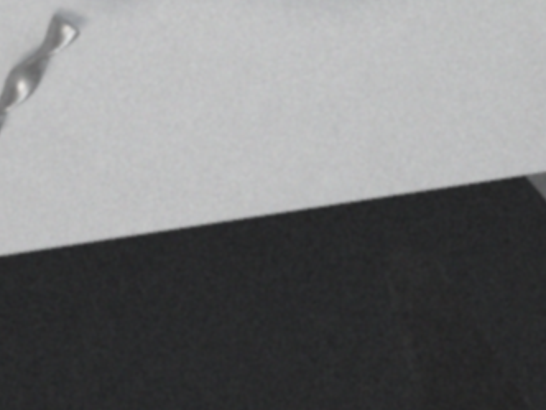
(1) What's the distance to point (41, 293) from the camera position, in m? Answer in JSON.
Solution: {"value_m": 0.472}
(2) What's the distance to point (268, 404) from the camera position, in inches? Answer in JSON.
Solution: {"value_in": 17.7}
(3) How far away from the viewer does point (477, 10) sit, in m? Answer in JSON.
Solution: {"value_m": 0.224}
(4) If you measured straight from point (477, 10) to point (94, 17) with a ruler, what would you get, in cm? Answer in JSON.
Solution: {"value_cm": 10.9}
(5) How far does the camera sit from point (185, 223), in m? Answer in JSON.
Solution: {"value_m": 0.242}
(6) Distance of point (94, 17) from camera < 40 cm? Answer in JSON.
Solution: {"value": true}
